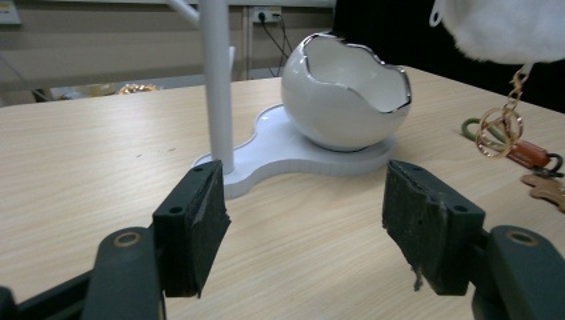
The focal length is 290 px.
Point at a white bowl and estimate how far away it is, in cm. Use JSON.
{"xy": [345, 91], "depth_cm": 24.2}
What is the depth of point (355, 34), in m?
1.360
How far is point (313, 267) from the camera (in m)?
0.192
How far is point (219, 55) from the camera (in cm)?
20.4
